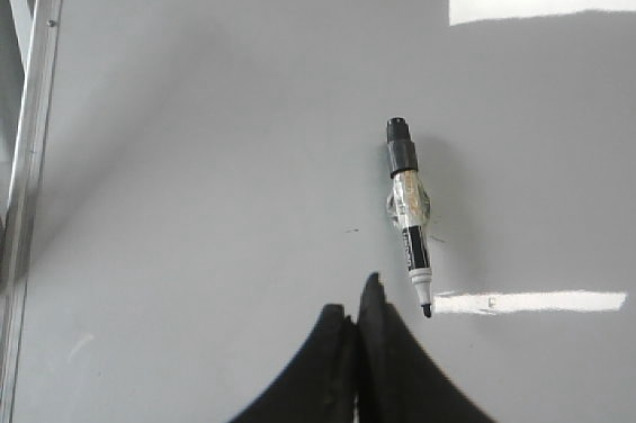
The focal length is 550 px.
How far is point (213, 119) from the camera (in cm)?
40.9
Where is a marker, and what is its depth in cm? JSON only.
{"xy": [409, 203], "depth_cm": 36.2}
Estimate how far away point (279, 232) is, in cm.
38.8
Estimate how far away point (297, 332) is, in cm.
37.2
